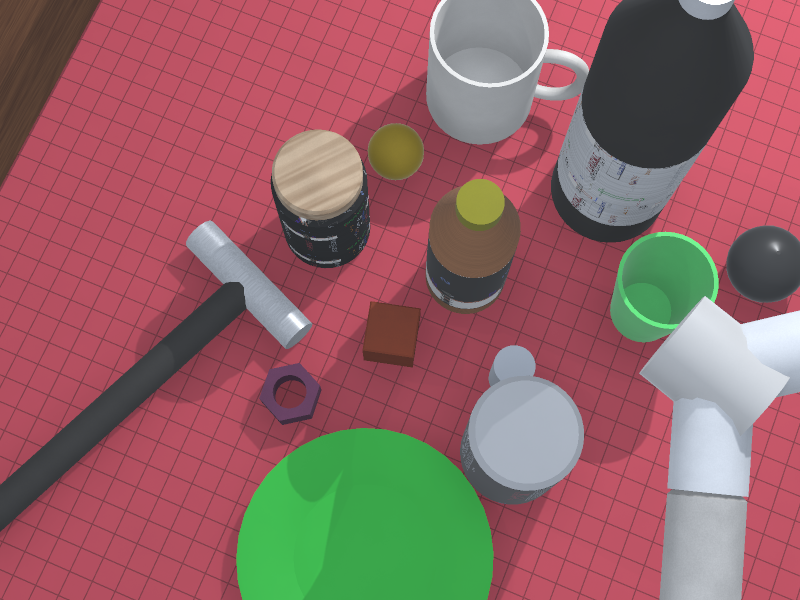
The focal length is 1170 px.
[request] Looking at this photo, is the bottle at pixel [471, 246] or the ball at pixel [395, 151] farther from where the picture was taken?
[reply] The ball.
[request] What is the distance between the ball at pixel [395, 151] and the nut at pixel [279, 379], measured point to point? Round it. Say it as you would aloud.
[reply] Nineteen centimetres.
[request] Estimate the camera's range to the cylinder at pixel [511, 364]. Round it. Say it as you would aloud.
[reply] Eighty-two centimetres.
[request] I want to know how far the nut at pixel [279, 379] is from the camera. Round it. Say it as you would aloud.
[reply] Eighty-four centimetres.
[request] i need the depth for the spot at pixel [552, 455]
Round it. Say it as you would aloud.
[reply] Seventy-four centimetres.
